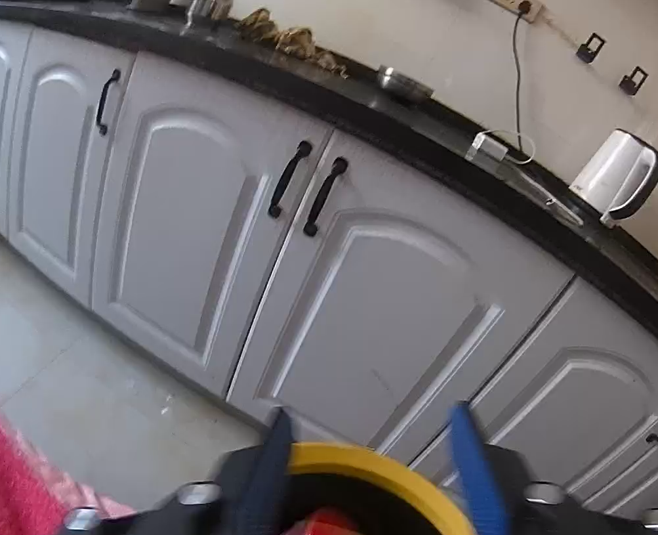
Question: Is pixel (500, 68) more distant from the camera than 50 in?
Answer: Nope

Question: Estimate how far from the lens pixel (409, 269) is. Reply in plain English.
Answer: The depth of pixel (409, 269) is 22.4 in.

Question: Find the distance between pixel (55, 402) and the camera. Reply in plain English.
Answer: The scene depth at pixel (55, 402) is 28.1 in.

